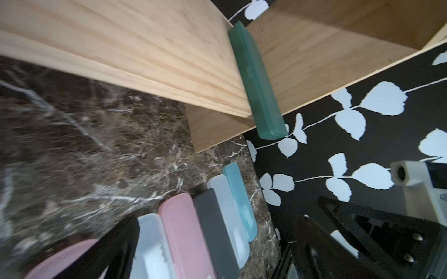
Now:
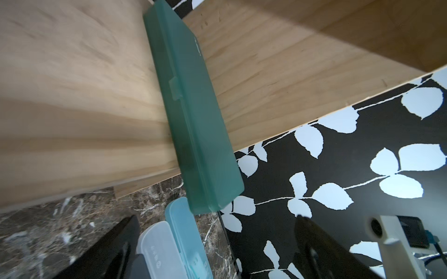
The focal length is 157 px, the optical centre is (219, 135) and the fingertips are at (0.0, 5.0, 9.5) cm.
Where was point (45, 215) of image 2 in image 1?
[166, 151]
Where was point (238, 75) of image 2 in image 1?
[284, 63]
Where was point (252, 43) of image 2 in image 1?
[295, 41]
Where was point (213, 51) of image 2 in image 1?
[267, 48]
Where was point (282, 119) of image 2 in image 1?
[315, 89]
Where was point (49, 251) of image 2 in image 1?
[169, 171]
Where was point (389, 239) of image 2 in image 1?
[411, 180]
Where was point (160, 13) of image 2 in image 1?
[239, 30]
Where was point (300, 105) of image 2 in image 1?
[328, 79]
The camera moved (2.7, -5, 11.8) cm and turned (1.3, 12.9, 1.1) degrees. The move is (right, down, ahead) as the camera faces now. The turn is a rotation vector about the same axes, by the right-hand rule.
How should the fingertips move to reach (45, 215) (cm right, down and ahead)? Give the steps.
Match in image 1: (166, 151)
Lens distortion: small
Without the rotation = (166, 151) rotated by (-1.3, -12.9, -1.1) degrees = (123, 158)
Disparity in x = 123 - 45 = 78 px
Pixels from centre = 123 - 219 = -96 px
Depth = (focal length * move right - pixels from centre * move ahead) / disparity = (157 * 2.7 - (-96) * 11.8) / 78 = (423.9 - (-1132.8)) / 78 = 1556.7 / 78 = 20.0 cm
Right of the camera ~ -22.2 cm
Down from the camera ~ 9.5 cm
From the fingertips = (right, down, depth) - fingertips = (-22.2, 9.5, 20.0) - (0.0, 5.0, 9.5) = (-22.2, 4.5, 10.5) cm
Between the fingers? no
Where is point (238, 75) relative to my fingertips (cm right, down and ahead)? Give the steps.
Match in image 1: (284, 63)
Lens distortion: small
Without the rotation = (284, 63) rotated by (-1.3, -12.9, -1.1) degrees = (244, 71)
Disparity in x = 244 - 238 = 6 px, too small to triangulate
Depth by eye ~ 19.1 cm
Right of the camera ~ 2.3 cm
Down from the camera ~ -6.9 cm
From the fingertips = (right, down, depth) - fingertips = (2.3, -6.9, 19.1) - (0.0, 5.0, 9.5) = (2.3, -11.9, 9.6) cm
Between the fingers? no
